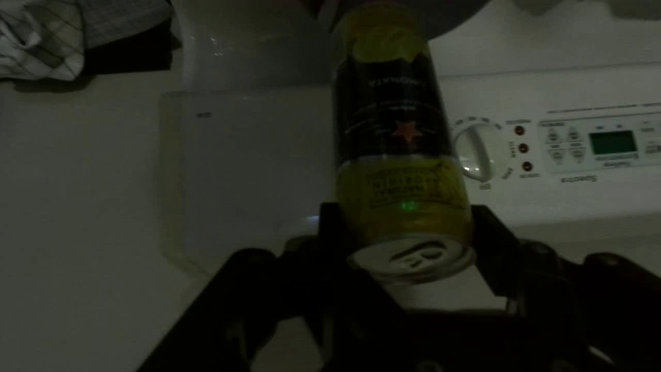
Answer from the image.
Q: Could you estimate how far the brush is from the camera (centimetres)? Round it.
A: can't see any brush
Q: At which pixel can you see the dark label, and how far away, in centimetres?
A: column 393, row 129, 15 cm
